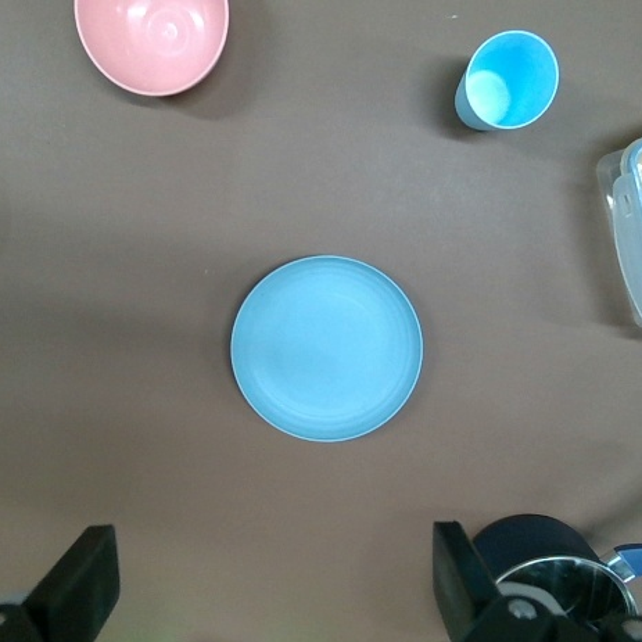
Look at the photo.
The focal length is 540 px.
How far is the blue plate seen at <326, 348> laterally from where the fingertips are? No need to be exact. 30 mm right
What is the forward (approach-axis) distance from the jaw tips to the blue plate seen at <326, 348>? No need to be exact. 419 mm
